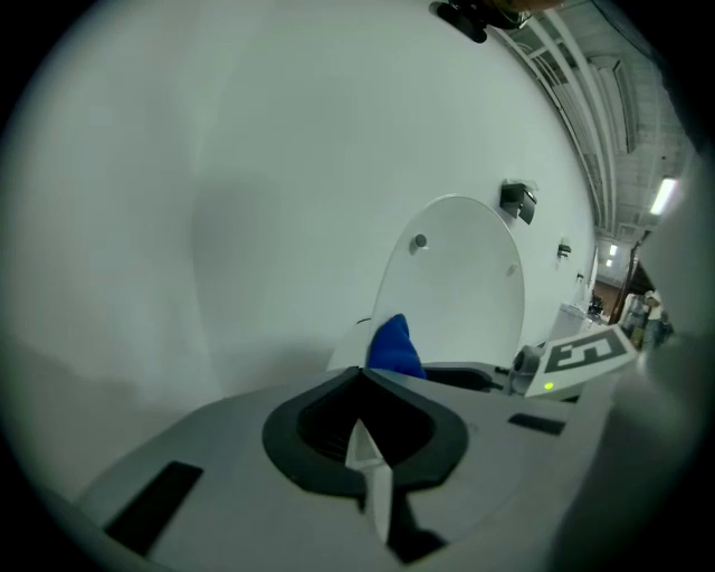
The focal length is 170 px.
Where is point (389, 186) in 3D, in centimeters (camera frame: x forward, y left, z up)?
(42.9, -8.9, 28.1)

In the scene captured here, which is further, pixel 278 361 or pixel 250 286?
pixel 278 361

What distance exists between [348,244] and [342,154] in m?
0.24

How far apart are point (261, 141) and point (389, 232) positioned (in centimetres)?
42.0

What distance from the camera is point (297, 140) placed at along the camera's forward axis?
1.086 feet

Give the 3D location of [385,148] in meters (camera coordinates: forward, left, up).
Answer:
(0.392, -0.079, 0.387)

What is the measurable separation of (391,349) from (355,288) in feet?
1.12

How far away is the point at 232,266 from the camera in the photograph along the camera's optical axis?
0.38 metres

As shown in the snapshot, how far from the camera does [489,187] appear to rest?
515 mm

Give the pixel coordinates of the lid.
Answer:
[457,279]

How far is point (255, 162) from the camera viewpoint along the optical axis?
1.052 ft

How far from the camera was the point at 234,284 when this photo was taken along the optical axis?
39.5cm

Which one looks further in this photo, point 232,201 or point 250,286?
point 250,286

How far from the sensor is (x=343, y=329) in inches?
20.51

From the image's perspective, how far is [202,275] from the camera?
36.1 centimetres

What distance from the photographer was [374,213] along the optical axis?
444 mm

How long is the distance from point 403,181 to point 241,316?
23.96 inches

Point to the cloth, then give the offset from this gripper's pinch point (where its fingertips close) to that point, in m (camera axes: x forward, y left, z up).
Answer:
[391, 345], offset (0.052, -0.026, -0.007)

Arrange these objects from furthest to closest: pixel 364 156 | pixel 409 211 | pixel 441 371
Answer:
pixel 409 211 → pixel 364 156 → pixel 441 371
